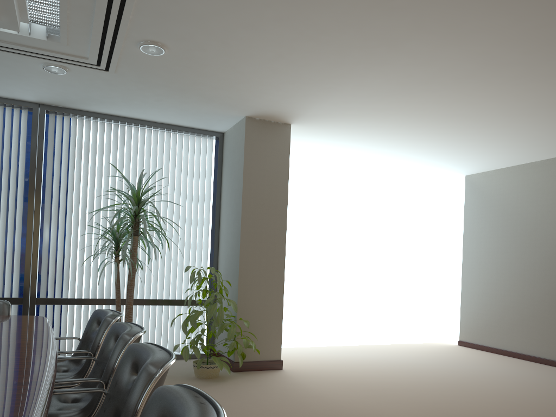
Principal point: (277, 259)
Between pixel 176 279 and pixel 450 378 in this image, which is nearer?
pixel 450 378

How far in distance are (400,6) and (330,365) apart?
438 cm

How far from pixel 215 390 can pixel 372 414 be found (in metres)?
1.57

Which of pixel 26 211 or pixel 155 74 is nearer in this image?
pixel 155 74

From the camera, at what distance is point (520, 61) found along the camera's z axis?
3.94 meters

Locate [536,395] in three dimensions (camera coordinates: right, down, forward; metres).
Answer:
(2.79, 1.47, 5.18)

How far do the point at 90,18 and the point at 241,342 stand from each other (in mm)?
3643

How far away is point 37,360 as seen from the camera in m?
2.39

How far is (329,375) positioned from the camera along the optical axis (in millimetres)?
5698

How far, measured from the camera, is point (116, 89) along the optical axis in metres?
4.99

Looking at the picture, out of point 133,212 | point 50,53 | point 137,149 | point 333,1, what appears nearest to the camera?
point 333,1

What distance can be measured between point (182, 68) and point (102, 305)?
308 centimetres

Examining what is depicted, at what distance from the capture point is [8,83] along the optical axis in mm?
4952

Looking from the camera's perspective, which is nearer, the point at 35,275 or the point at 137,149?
the point at 35,275

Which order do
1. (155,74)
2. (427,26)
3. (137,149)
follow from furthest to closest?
1. (137,149)
2. (155,74)
3. (427,26)

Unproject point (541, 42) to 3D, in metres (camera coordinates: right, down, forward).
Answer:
(1.98, -1.64, 3.61)

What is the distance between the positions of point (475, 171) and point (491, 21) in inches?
205

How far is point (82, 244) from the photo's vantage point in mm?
5855

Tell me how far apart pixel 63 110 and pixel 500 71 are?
4.71m

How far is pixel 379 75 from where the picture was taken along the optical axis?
4.35 metres

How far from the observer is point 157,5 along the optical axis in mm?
3323

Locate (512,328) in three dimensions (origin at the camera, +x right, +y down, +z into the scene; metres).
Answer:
(3.70, 1.09, 7.56)

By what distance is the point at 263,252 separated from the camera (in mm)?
5806
